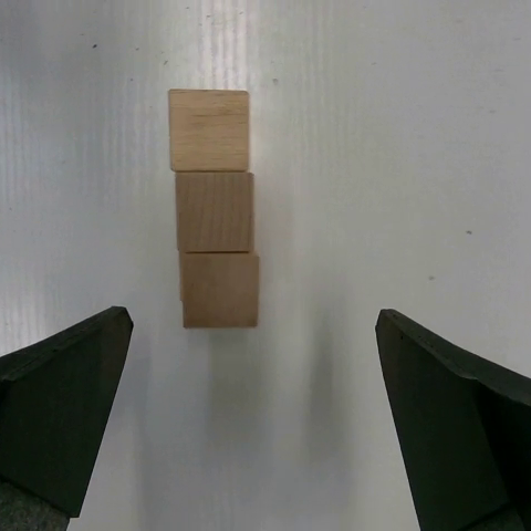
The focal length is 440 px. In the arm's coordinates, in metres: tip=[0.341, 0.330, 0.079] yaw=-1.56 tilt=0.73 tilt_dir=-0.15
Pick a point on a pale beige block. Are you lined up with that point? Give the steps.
Pale beige block: pixel (208, 118)
Going straight down, the gripper lands at: (246, 301)
Gap right in the image ≈ -0.013 m
Gap up in the image ≈ 0.070 m
Image right, in the arm's axes = (cos(yaw), sin(yaw)) = (cos(-1.56), sin(-1.56)) = (0.011, -1.000)
Image up, in the arm's axes = (-sin(yaw), cos(yaw)) = (1.000, 0.011)
Move = gap right × image right + gap up × image up = -0.013 × (0.011, -1.000) + 0.070 × (1.000, 0.011) = (0.070, 0.014) m
Goal = tip + move = (0.341, 0.330) + (0.070, 0.014) = (0.411, 0.344) m
Distance to move = √(0.070² + 0.014²) = 0.071 m
Lined up (within 0.02 m)? 0.071 ≥ 0.02, so no
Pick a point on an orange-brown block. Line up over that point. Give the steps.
Orange-brown block: pixel (220, 282)
Going straight down, the gripper lands at: (246, 301)
Gap right in the image ≈ -0.010 m
Gap up in the image ≈ 0.008 m
Image right, in the arm's axes = (cos(yaw), sin(yaw)) = (cos(-1.56), sin(-1.56)) = (0.011, -1.000)
Image up, in the arm's axes = (-sin(yaw), cos(yaw)) = (1.000, 0.011)
Move = gap right × image right + gap up × image up = -0.010 × (0.011, -1.000) + 0.008 × (1.000, 0.011) = (0.008, 0.010) m
Goal = tip + move = (0.341, 0.330) + (0.008, 0.010) = (0.349, 0.340) m
Distance to move = √(0.008² + 0.010²) = 0.013 m
Lined up before moving (within 0.02 m)? 0.013 < 0.02, so yes
